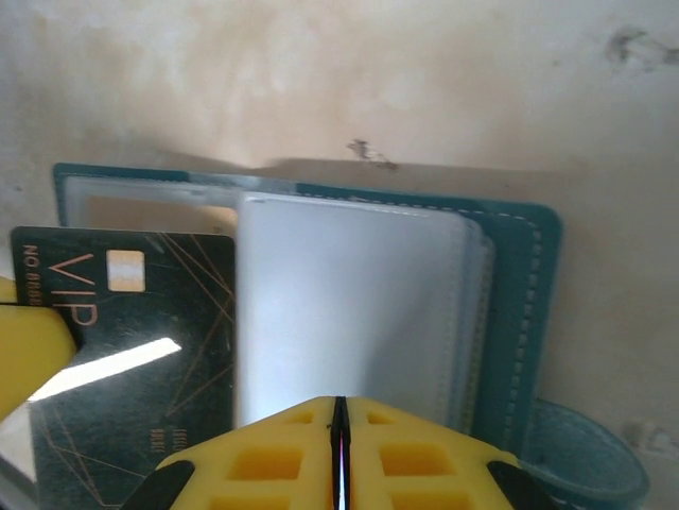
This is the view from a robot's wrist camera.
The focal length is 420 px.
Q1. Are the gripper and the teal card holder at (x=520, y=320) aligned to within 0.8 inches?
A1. No

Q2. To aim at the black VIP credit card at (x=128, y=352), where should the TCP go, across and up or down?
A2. 2.2 inches to the left, then 0.1 inches up

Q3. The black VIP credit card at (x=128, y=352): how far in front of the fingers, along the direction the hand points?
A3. 0.8 inches

